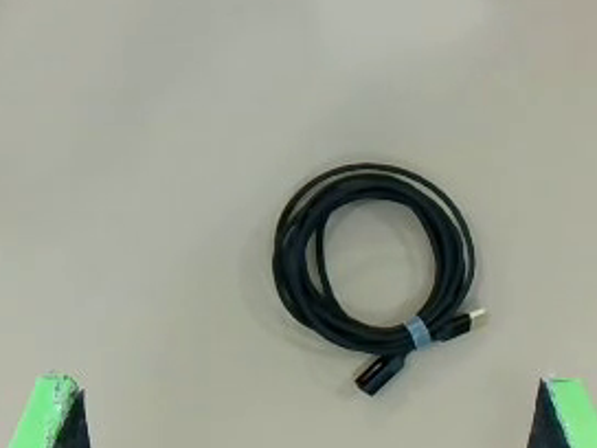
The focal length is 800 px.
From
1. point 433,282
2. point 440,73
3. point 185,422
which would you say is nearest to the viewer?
point 185,422

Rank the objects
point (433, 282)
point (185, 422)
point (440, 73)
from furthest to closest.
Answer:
1. point (440, 73)
2. point (433, 282)
3. point (185, 422)

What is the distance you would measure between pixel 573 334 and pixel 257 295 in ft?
0.71

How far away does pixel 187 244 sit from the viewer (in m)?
0.52

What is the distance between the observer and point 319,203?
51.1cm

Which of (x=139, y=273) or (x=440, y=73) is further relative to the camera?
(x=440, y=73)

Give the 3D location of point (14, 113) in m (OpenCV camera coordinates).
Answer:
(-0.200, -0.077, 0.531)

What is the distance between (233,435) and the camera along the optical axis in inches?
19.20

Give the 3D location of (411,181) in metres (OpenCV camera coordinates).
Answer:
(0.076, -0.029, 0.529)

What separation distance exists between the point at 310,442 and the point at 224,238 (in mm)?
143

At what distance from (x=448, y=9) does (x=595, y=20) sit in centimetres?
12.0

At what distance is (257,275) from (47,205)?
0.15m

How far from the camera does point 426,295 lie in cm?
51.7

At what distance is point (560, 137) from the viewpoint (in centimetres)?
54.9

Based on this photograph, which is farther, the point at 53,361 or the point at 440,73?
the point at 440,73

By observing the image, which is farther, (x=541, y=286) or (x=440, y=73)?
(x=440, y=73)

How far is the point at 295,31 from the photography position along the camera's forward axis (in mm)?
558

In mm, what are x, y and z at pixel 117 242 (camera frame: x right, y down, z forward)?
(-119, 13, 513)

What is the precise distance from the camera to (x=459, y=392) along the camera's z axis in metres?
0.50

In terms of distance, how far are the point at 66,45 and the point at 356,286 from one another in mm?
268

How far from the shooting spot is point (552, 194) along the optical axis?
53.9cm

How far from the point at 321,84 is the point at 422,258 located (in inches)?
5.49

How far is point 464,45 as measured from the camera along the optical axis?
1.846 ft
